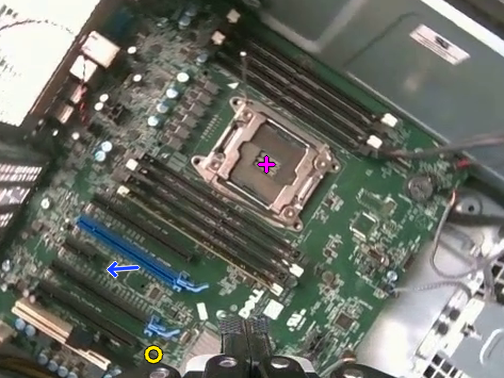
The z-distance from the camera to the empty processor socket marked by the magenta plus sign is 33.9 centimetres.
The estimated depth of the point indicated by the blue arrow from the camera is 32.8 centimetres.
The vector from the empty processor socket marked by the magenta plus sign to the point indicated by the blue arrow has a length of 15.1 centimetres.
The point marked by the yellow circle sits 33.3 centimetres from the camera.
